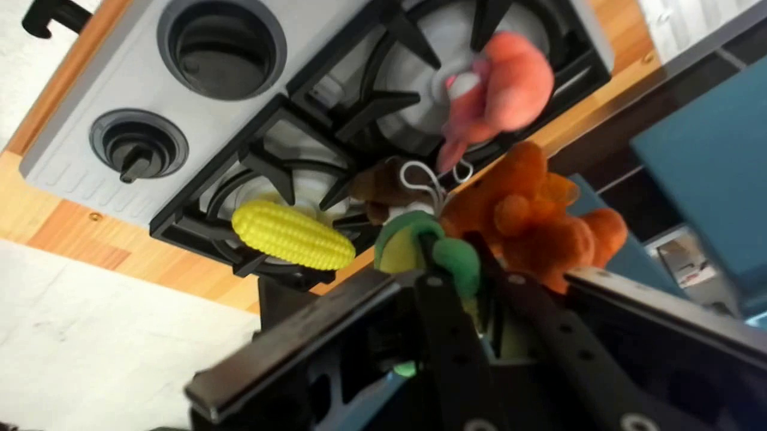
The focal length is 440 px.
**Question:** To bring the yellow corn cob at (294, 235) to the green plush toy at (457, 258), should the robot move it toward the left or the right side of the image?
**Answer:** Right

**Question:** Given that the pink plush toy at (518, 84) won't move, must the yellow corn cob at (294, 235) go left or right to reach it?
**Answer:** Right

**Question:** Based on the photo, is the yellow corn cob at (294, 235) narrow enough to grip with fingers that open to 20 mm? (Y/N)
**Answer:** N

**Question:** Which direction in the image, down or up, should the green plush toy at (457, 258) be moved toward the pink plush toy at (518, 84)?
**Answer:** Up

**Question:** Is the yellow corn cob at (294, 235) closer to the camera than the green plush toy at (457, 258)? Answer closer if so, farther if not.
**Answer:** Farther

